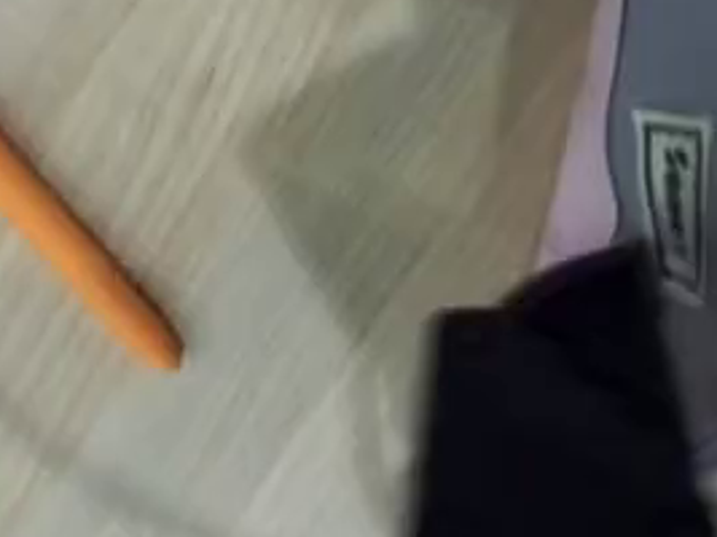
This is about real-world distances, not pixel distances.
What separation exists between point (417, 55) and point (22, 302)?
4.49 inches

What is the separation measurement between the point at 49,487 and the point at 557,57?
17.0 centimetres

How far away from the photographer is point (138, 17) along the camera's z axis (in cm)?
23.9

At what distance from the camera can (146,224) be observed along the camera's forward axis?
9.93 inches

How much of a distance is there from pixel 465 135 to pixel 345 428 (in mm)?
85

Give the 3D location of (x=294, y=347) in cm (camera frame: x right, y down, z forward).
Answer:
(-1.6, 2.0, 26.2)

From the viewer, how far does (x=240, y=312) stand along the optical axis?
0.850ft

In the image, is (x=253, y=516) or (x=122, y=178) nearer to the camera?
(x=122, y=178)

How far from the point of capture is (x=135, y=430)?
0.266m

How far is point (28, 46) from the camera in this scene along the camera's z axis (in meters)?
0.240

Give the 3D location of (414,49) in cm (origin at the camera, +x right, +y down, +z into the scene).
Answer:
(1.4, -5.5, 24.3)

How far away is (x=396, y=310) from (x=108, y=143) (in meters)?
0.082

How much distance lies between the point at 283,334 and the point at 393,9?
8.8 cm

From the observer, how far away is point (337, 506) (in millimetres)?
275

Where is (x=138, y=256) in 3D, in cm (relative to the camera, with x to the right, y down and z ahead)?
(-5.3, -0.3, 25.4)

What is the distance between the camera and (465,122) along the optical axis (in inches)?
9.76

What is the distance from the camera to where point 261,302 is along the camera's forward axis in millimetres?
259

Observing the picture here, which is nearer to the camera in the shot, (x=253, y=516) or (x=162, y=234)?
(x=162, y=234)

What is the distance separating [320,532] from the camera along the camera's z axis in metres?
0.276

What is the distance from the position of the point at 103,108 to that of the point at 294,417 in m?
0.092
